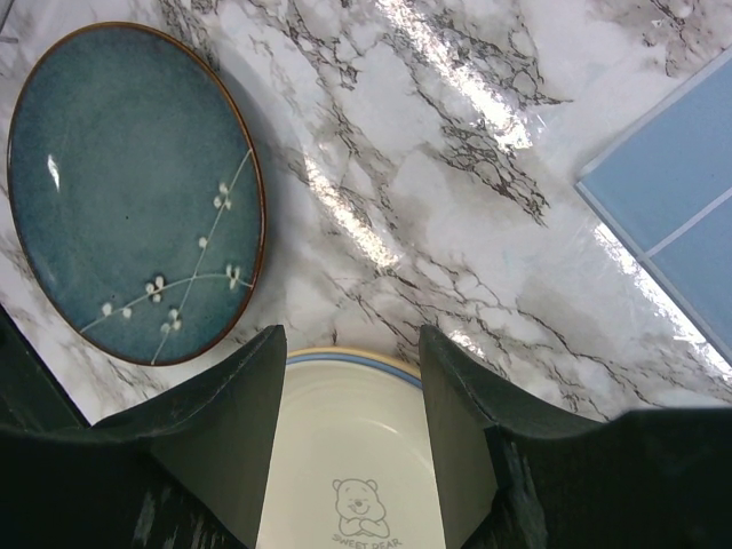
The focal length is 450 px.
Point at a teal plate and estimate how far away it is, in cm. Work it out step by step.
Location: (135, 180)
Opposite edges: (81, 29), (190, 356)
Size in the image = √((190 - 81)² + (356 - 29)²) = 345 px
Real size ≈ 20.9 cm
Distance = focal length × real size / size in the image = 450 × 20.9 / 345 = 27.3 cm
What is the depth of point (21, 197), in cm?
31.6
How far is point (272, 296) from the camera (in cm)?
28.7
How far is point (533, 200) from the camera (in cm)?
22.2
